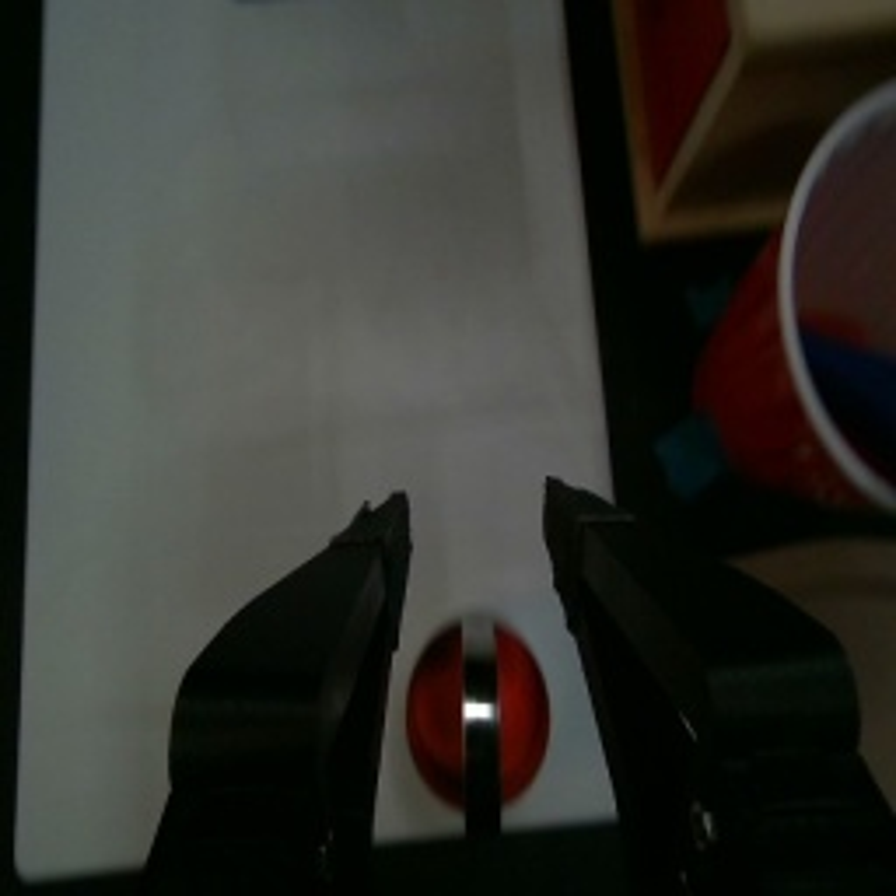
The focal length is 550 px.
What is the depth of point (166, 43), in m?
0.266
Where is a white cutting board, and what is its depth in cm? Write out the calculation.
Position in the image: (302, 264)
Edge pixels: (33, 439), (603, 439)
Size in pixels = 603 - 33 = 570 px
True size: about 25.2 cm
Depth = focal length * true size / size in pixels = 550 * 25.2 / 570 = 24.3 cm
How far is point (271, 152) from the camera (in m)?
0.255
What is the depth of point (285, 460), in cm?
23.8
